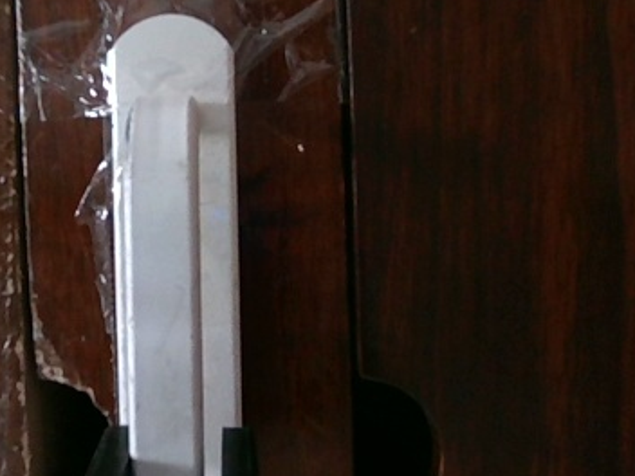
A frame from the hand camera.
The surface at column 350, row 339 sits 18.1 centimetres from the camera.
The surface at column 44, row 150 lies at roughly 16.6 centimetres from the camera.
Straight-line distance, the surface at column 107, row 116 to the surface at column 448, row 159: 8.5 centimetres.
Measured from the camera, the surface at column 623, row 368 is 18.9 centimetres away.
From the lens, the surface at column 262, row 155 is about 17.2 centimetres away.
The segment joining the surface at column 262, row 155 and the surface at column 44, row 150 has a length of 5.4 centimetres.
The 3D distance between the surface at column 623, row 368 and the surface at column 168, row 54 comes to 13.7 centimetres.
